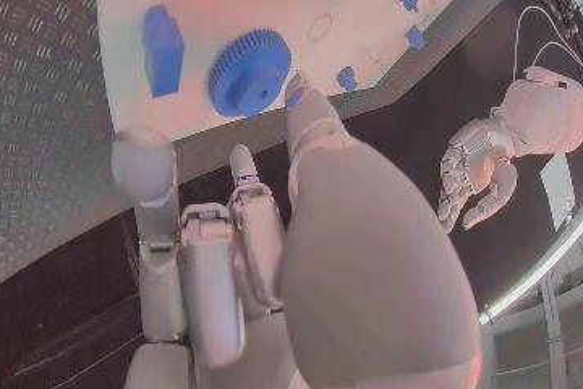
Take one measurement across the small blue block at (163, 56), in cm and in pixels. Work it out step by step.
True span ≈ 3.0 cm
Edges: (163, 5), (163, 94)
Span in pixels = 94 - 5 = 89 px
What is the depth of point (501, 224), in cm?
82.5
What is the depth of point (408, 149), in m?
0.976
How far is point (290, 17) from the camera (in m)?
0.126
